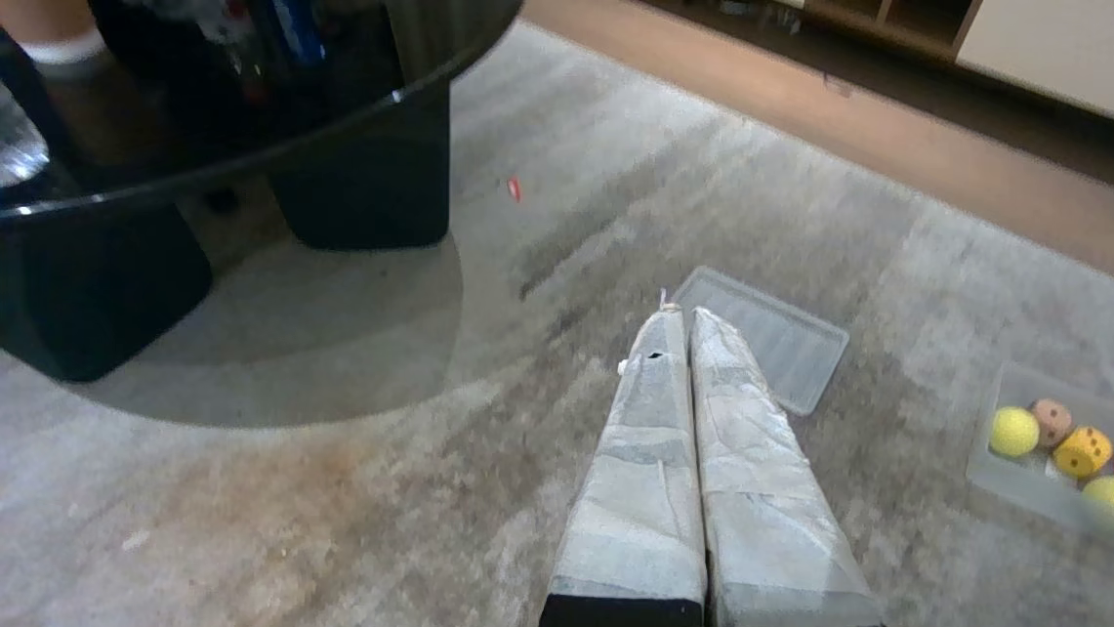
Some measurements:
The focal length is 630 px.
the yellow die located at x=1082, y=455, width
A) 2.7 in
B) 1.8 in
A) 2.7 in
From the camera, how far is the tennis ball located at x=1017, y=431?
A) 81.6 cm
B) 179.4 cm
A) 81.6 cm
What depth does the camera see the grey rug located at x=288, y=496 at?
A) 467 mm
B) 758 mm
B) 758 mm
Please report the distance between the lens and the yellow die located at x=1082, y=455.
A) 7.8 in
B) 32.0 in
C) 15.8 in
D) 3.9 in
B) 32.0 in
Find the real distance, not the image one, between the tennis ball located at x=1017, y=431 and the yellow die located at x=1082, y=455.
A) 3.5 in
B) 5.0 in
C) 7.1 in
A) 3.5 in
